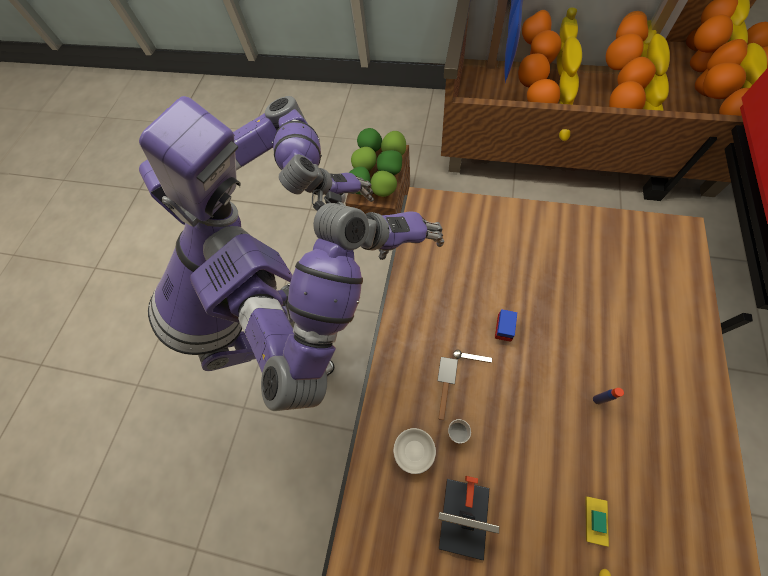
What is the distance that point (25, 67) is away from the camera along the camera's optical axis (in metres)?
3.244

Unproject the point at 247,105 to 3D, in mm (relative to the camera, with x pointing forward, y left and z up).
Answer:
(2814, 1002, 1339)

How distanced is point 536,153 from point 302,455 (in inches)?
76.66

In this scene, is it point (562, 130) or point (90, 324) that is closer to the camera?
point (562, 130)

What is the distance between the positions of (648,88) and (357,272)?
2135 millimetres

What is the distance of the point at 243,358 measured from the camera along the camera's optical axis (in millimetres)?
1290

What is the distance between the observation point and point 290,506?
1.698 meters

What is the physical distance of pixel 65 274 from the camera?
2.322 meters

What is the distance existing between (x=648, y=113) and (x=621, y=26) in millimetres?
688

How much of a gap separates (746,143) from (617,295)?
1129 millimetres

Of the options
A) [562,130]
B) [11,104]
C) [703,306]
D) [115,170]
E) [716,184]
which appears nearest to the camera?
[703,306]

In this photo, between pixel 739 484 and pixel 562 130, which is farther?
pixel 562 130

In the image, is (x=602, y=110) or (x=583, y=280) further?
(x=602, y=110)

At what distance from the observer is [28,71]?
10.554 feet

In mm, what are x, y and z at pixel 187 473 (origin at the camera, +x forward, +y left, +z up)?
(1792, 918, -867)

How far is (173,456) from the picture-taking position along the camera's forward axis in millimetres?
1829

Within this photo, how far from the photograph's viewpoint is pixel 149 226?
7.943 feet

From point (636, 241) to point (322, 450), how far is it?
1534 millimetres

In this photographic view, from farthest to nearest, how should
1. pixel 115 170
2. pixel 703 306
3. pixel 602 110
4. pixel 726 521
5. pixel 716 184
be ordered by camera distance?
1. pixel 115 170
2. pixel 716 184
3. pixel 602 110
4. pixel 703 306
5. pixel 726 521

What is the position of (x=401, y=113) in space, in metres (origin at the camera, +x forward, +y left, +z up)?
(2.648, -0.121, 1.205)

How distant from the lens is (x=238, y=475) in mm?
1769

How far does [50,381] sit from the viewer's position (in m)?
2.041

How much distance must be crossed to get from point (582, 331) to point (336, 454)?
120.5cm
